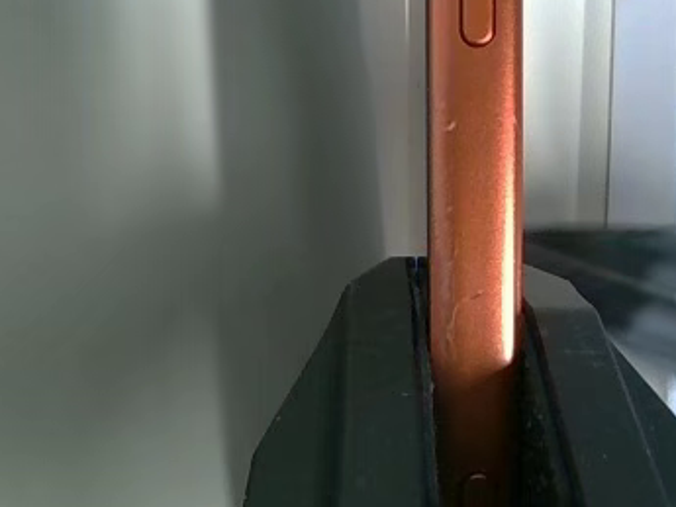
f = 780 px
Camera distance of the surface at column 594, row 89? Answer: Close to 236 mm.
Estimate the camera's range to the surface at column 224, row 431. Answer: 117 mm.
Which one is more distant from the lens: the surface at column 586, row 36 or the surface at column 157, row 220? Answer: The surface at column 586, row 36 is further away.
